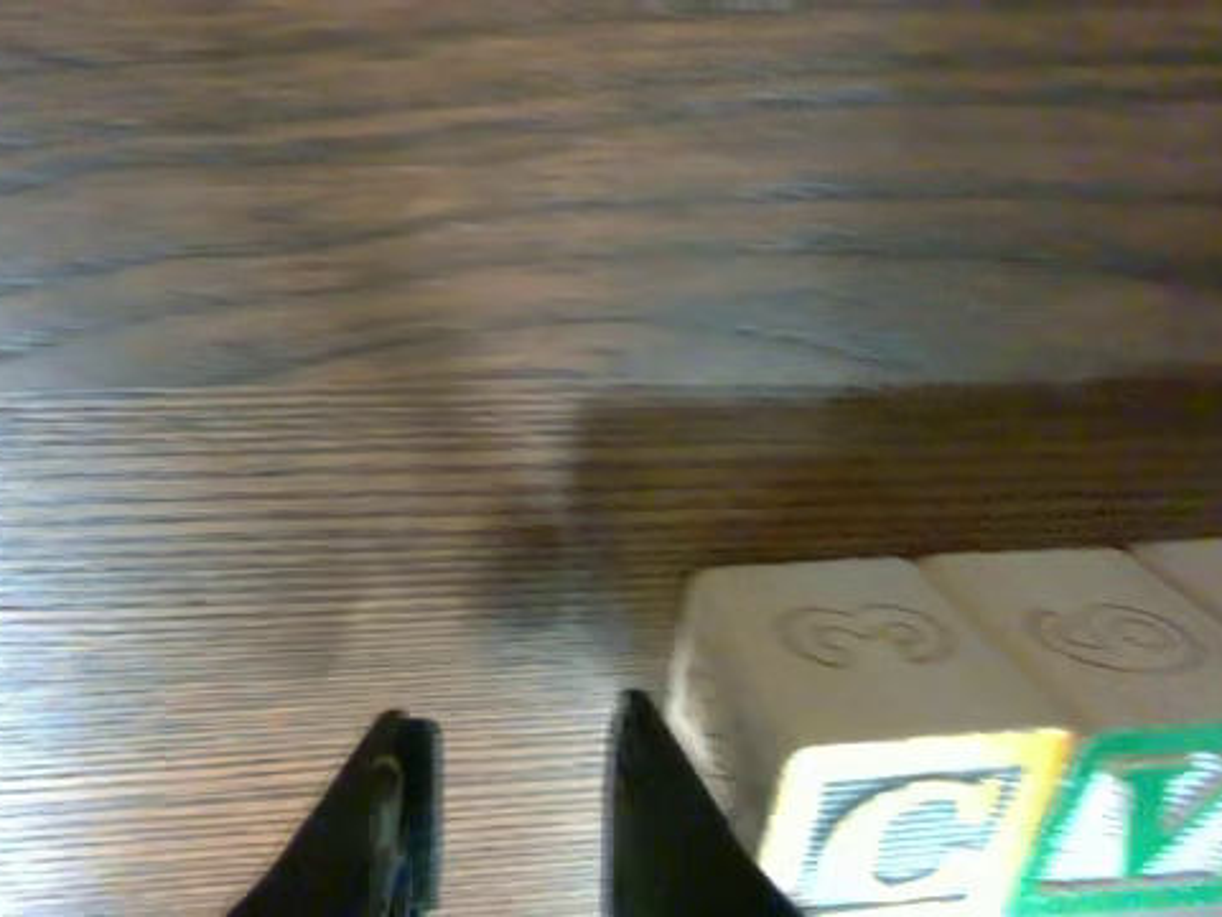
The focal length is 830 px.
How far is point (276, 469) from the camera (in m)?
0.09
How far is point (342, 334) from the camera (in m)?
0.09
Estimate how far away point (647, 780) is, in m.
0.08
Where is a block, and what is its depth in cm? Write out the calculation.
Pixel: (879, 742)
Endpoints: (691, 736), (1065, 736)
Apparent size = 1065 - 691 = 374 px
True size ~ 3.9 cm
Depth = focal length * true size / apparent size = 830 * 3.9 / 374 = 8.7 cm
